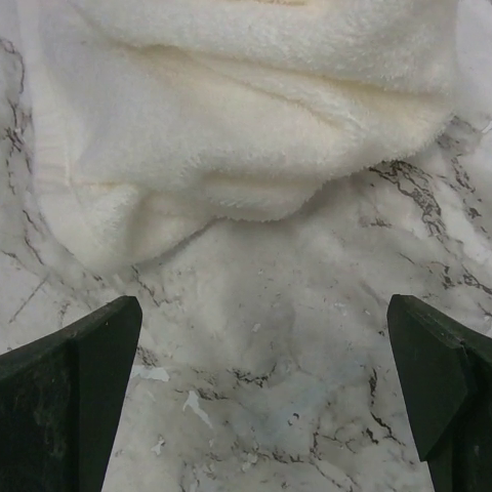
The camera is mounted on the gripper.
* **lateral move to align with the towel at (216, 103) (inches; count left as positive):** +0.8
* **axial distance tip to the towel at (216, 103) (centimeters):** 7.5
